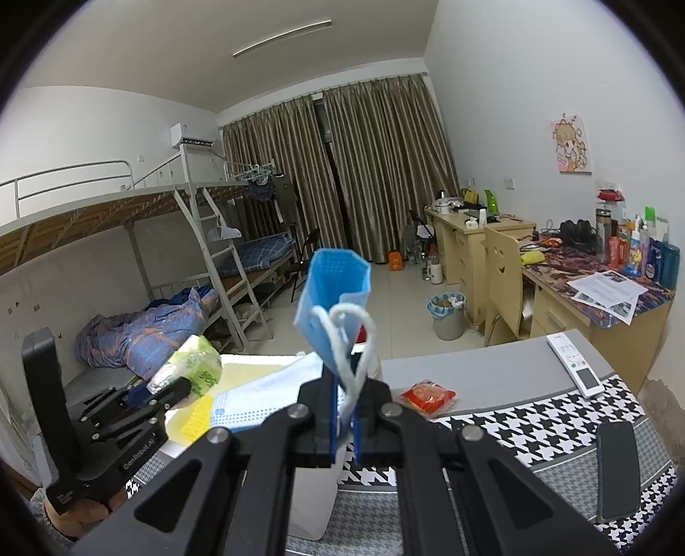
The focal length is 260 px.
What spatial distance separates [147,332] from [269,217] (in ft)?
9.806

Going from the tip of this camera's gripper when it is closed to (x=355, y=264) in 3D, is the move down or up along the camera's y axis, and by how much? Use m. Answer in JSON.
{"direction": "up", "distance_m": 0.046}

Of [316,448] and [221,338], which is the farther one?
[221,338]

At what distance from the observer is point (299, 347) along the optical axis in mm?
2112

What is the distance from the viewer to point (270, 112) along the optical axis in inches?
127.66

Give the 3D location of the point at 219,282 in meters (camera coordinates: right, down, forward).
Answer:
(-0.901, -0.071, 1.772)

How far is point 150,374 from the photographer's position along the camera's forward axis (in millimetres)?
1093

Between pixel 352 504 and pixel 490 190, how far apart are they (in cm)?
270.4

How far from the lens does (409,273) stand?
3.184 meters

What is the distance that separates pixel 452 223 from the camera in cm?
189.2

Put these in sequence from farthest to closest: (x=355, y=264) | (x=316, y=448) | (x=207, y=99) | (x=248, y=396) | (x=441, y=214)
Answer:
(x=207, y=99)
(x=441, y=214)
(x=248, y=396)
(x=355, y=264)
(x=316, y=448)

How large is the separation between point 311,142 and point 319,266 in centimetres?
394.0

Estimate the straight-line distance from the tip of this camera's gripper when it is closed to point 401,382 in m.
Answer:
0.362

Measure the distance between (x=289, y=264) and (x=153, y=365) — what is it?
279.0 centimetres

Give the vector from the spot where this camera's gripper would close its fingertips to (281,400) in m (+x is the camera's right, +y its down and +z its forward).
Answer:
(-0.037, 0.027, 0.012)

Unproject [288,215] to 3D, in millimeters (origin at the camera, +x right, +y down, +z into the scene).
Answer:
(-762, -1076, 3542)

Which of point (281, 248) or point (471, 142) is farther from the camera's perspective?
point (281, 248)

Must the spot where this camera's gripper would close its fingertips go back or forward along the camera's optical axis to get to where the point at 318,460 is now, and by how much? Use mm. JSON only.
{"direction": "back", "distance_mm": 62}

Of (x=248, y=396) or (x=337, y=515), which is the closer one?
(x=248, y=396)

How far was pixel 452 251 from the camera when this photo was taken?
7.850 feet

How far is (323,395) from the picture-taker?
88 mm

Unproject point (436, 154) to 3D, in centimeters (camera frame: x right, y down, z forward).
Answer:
(131.5, -192.2, 315.4)

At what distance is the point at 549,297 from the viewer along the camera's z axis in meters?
0.669

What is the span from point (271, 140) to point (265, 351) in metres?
3.104

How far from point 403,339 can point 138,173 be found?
3197 mm

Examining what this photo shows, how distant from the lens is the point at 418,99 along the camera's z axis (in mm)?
2886

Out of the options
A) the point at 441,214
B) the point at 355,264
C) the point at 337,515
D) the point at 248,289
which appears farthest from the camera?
the point at 441,214
